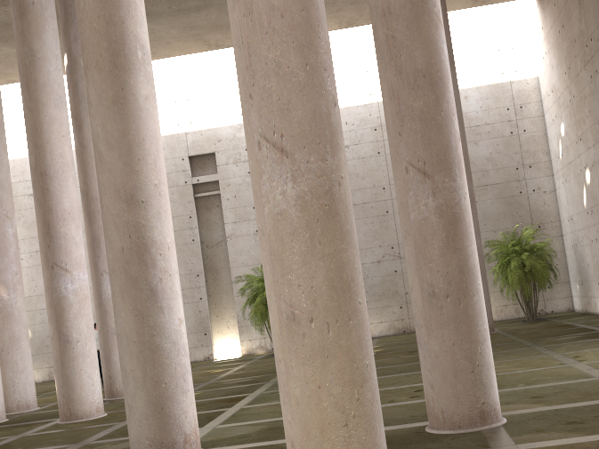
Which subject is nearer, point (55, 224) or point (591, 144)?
point (55, 224)

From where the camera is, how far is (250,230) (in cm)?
2820

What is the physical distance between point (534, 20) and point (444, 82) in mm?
19991

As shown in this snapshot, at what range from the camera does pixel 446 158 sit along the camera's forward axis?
8.44 m

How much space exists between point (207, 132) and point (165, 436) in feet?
68.0

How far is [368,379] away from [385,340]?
64.8 feet

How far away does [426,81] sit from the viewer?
8.50 metres

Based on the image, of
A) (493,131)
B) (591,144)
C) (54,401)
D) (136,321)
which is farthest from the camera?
(493,131)

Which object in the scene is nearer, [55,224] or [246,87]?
[246,87]

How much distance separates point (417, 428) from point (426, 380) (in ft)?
2.15

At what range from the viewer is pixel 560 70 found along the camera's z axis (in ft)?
78.9

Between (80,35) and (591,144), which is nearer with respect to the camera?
(80,35)

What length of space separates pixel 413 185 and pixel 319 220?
8.70 ft

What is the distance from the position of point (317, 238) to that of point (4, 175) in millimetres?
14332

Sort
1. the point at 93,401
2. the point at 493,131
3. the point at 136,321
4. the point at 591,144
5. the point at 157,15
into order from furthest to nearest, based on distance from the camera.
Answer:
the point at 493,131, the point at 157,15, the point at 591,144, the point at 93,401, the point at 136,321

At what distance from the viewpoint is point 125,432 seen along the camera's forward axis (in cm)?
1195

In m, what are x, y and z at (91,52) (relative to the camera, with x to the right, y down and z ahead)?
(-2.40, -1.99, 9.32)

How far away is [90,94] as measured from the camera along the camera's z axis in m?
9.36

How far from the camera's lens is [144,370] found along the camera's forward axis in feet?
29.2

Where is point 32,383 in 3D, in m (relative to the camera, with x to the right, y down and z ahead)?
(-6.09, 3.65, 18.19)

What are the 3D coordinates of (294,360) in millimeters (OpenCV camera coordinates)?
(-40, 1048, 6043)

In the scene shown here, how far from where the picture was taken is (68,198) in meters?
14.9

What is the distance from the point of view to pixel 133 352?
352 inches
